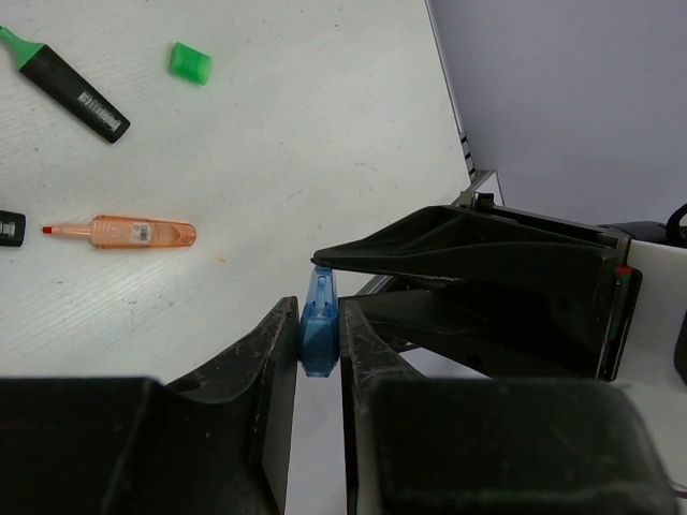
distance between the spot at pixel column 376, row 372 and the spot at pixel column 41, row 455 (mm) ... 61
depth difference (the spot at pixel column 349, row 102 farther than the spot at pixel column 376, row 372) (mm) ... 428
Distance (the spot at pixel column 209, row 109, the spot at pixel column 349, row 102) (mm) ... 186
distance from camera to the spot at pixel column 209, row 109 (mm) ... 392
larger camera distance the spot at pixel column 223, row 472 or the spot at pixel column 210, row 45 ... spot at pixel column 210, row 45
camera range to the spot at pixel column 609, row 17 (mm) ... 524
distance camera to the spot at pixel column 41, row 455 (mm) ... 31
